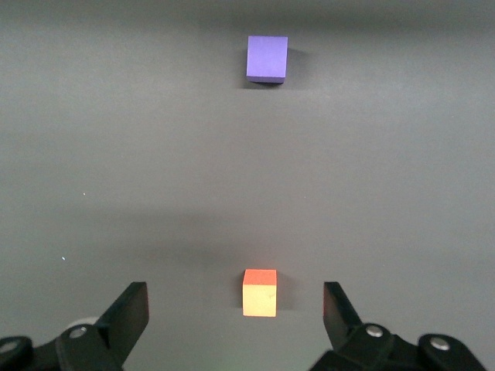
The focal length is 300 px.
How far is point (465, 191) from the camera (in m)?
0.535
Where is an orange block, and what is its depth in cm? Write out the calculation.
Pixel: (260, 281)
Endpoints: (259, 270), (259, 316)
Size in the image = 316 − 270 = 46 px
Physical size ≈ 8.3 cm
Distance = focal length × physical size ÷ size in the image = 300 × 8.3 ÷ 46 = 54.1 cm
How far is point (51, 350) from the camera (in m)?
0.106
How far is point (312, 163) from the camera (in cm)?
54.5
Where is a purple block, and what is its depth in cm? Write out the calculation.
Pixel: (267, 50)
Endpoints: (266, 81), (268, 36)
Size in the image = √((268 − 266)² + (81 − 36)²) = 45 px
Physical size ≈ 6.7 cm
Distance = focal length × physical size ÷ size in the image = 300 × 6.7 ÷ 45 = 44.7 cm
